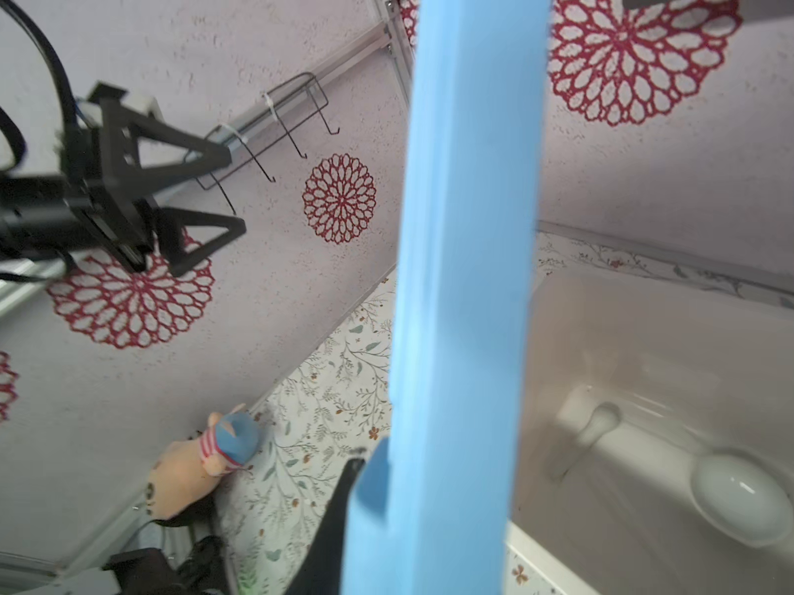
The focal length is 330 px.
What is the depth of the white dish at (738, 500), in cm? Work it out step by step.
Physical size ~ 6.9 cm
Opposite edges: (719, 530), (761, 467)
Size in the image = sqrt((761 - 719)**2 + (530 - 467)**2) = 76 px
Distance = focal length * physical size / size in the image = 330 * 6.9 / 76 = 30.0 cm
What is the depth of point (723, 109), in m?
0.378
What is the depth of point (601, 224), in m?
0.584
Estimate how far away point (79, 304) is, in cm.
48.2
